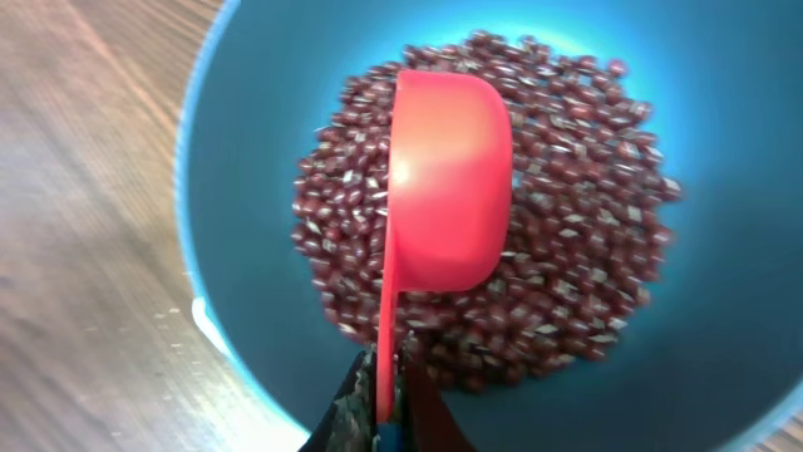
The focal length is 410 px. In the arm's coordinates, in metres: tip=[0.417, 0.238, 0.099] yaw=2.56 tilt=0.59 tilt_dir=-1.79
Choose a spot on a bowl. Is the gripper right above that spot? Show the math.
Bowl: at (693, 389)
Going straight down, the gripper lands at: (427, 342)
Gap right in the picture ~ 0.068 m
Gap up in the picture ~ -0.004 m
Picture right, in the arm's axes = (cos(yaw), sin(yaw)) = (cos(2.56), sin(2.56)) = (-0.836, 0.549)
Picture up, in the arm's axes = (-sin(yaw), cos(yaw)) = (-0.549, -0.836)
Move = gap right * picture right + gap up * picture up = 0.068 * (-0.836, 0.549) + (-0.004) * (-0.549, -0.836) = (-0.055, 0.041) m
Goal = tip + move = (0.417, 0.238) + (-0.055, 0.041) = (0.362, 0.279) m
Length of the move = sqrt((-0.055)**2 + 0.041**2) = 0.069 m
Lined up (within 0.02 m)? 0.069 >= 0.02, so no
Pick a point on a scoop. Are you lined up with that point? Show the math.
Scoop: at (449, 188)
Going straight down, the gripper lands at: (427, 342)
Gap right in the picture ~ 0.013 m
Gap up in the picture ~ 0.042 m
Picture right, in the arm's axes = (cos(yaw), sin(yaw)) = (cos(2.56), sin(2.56)) = (-0.836, 0.549)
Picture up, in the arm's axes = (-sin(yaw), cos(yaw)) = (-0.549, -0.836)
Move = gap right * picture right + gap up * picture up = 0.013 * (-0.836, 0.549) + 0.042 * (-0.549, -0.836) = (-0.034, -0.028) m
Goal = tip + move = (0.417, 0.238) + (-0.034, -0.028) = (0.383, 0.210) m
Length of the move = sqrt((-0.034)**2 + (-0.028)**2) = 0.044 m
Lined up (within 0.02 m)? 0.044 >= 0.02, so no
